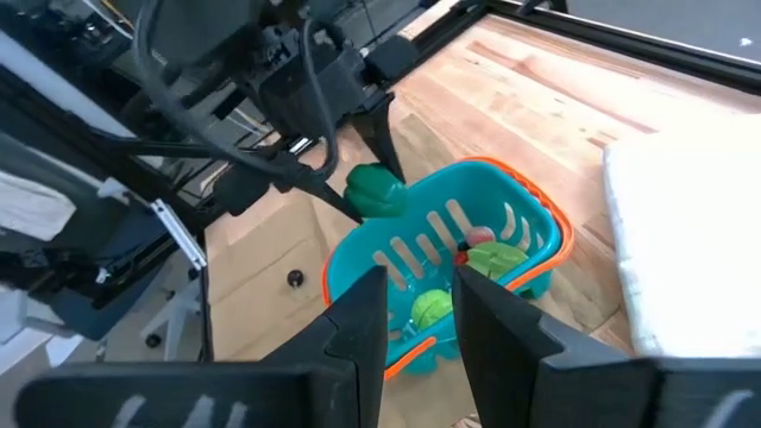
you're the gripper. is the basket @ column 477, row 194 less than 50 cm from your fingertips? Return a boolean.

True

